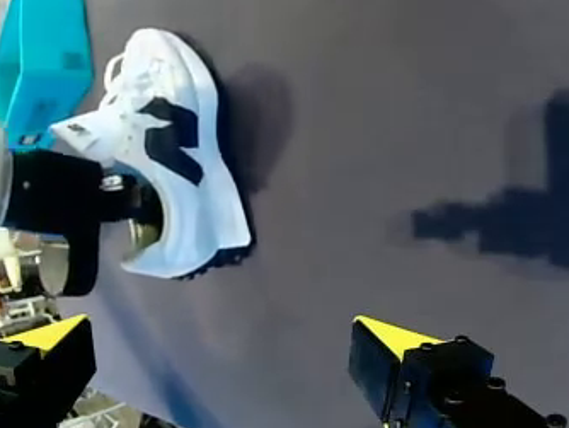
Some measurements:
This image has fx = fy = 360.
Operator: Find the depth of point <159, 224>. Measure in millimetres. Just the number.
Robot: 334
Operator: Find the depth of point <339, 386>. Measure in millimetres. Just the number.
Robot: 324
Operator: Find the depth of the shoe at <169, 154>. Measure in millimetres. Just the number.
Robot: 312
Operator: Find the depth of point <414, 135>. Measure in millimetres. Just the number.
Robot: 254
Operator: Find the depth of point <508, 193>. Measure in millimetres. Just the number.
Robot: 217
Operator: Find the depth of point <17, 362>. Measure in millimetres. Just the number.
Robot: 61
